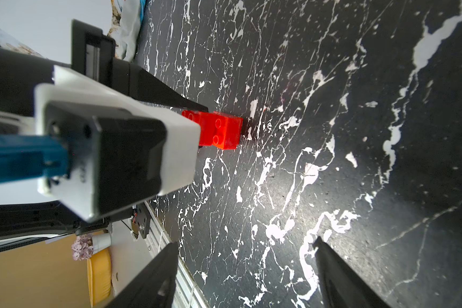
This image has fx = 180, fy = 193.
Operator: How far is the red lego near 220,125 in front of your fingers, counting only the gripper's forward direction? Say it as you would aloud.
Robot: One hundred twelve millimetres.
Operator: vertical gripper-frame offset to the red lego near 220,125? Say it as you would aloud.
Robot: Twenty-seven millimetres up.
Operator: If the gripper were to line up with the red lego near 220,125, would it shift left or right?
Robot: Left.
